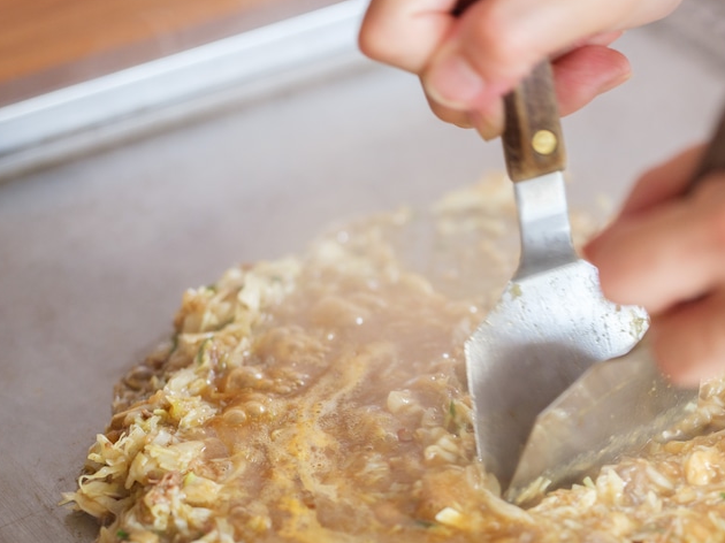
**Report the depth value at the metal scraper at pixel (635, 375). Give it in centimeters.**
65.2

